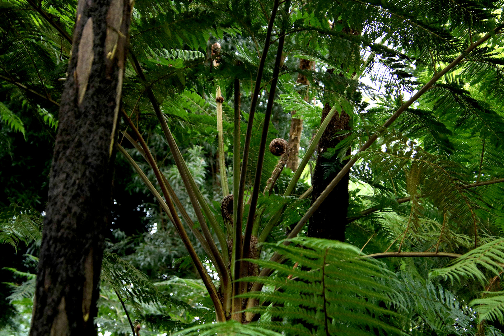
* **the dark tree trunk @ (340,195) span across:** 0.21 m.
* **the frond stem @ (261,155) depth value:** 2.45 m.
